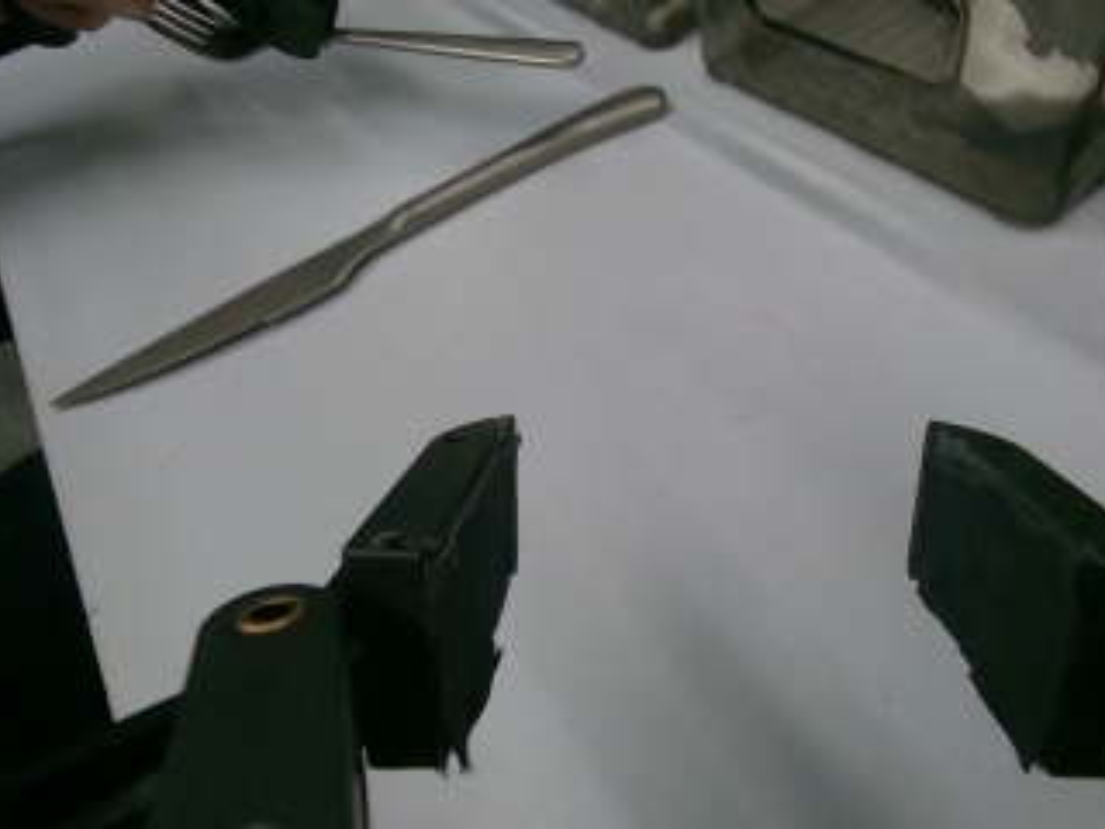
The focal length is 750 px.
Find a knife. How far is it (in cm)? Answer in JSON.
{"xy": [360, 243], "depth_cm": 25.9}
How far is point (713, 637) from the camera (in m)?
0.159
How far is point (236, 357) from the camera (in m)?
0.240
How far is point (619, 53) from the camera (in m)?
0.315
